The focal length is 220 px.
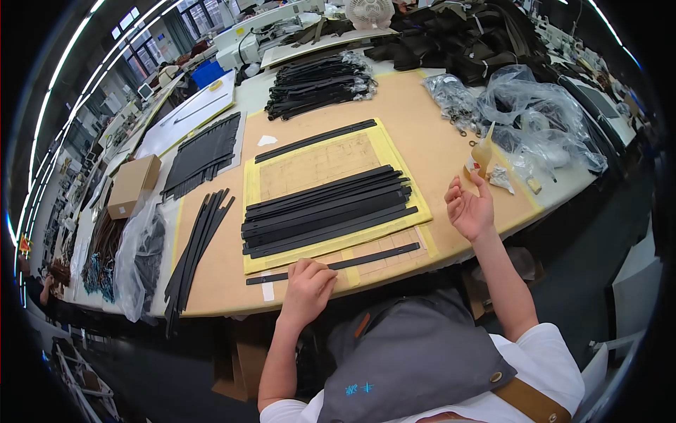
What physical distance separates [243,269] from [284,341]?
0.738ft

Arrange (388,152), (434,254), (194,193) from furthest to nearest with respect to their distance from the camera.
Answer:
(194,193)
(388,152)
(434,254)

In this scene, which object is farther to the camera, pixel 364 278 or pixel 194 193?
pixel 194 193

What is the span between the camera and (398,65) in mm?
805

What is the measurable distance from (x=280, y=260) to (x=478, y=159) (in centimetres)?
53.2

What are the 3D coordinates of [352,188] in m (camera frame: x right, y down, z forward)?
(0.029, -0.046, 0.525)

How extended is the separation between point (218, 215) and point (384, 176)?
0.499 meters

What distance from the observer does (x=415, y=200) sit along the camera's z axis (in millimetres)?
485

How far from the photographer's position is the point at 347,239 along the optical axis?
1.555ft

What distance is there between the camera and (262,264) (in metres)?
0.474

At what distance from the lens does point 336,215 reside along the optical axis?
496 mm

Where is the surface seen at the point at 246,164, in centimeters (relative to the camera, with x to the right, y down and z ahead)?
(-31.0, -14.2, 66.2)

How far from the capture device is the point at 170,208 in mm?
653

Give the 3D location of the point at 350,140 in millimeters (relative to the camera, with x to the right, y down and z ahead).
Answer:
(30, -202, 627)

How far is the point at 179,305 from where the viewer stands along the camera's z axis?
0.443 m

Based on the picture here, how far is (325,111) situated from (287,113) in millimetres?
153

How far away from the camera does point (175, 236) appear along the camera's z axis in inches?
22.79

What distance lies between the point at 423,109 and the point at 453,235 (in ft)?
1.554

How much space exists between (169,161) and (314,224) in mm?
887

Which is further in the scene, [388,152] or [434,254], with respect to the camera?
[388,152]

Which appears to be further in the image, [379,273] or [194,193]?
[194,193]

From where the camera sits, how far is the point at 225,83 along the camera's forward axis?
1055 millimetres

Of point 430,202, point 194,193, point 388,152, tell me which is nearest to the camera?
point 430,202
